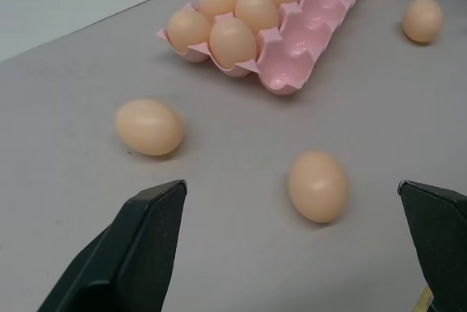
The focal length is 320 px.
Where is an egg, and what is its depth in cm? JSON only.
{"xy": [317, 178], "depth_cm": 19.6}
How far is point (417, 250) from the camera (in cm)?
9.2
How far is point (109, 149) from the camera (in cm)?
23.5
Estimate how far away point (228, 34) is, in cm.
25.5
